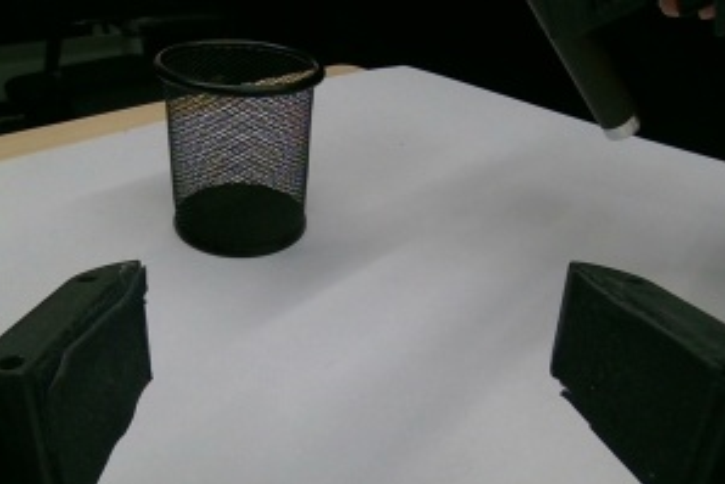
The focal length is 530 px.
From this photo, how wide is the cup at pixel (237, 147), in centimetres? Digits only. 7.5
